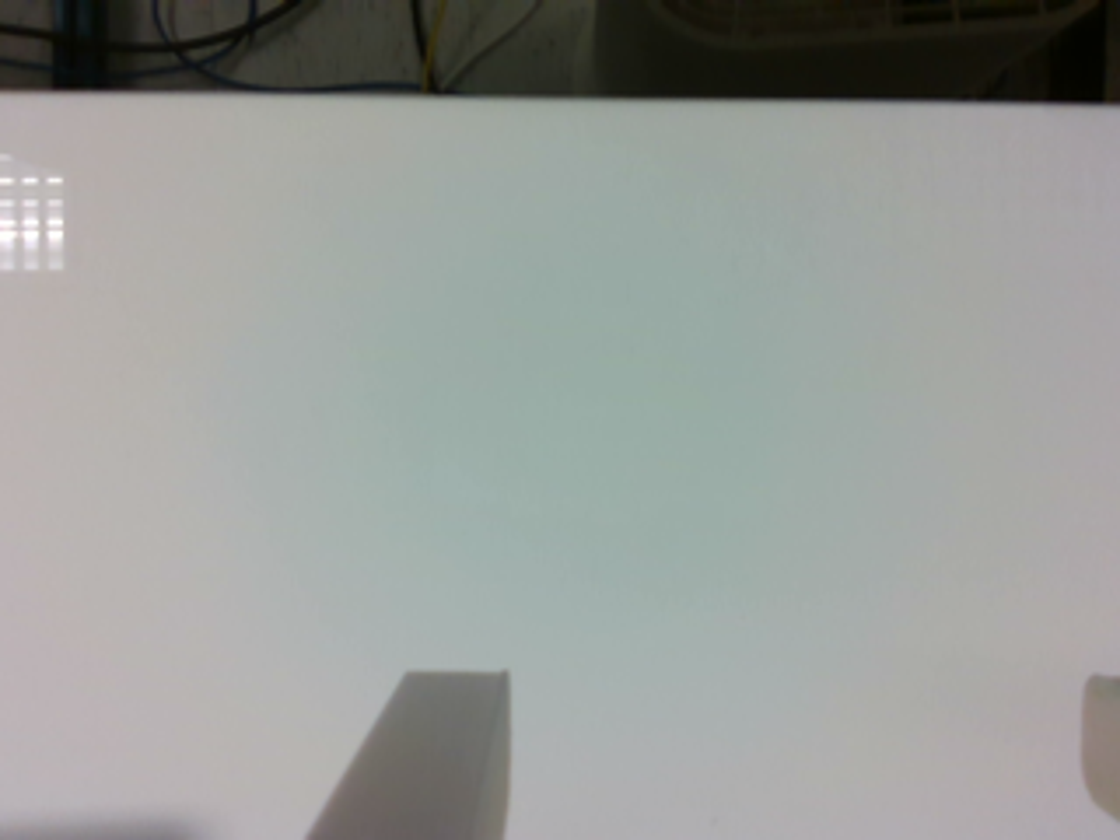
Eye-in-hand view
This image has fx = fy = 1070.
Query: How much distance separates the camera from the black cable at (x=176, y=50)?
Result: 1.246 m
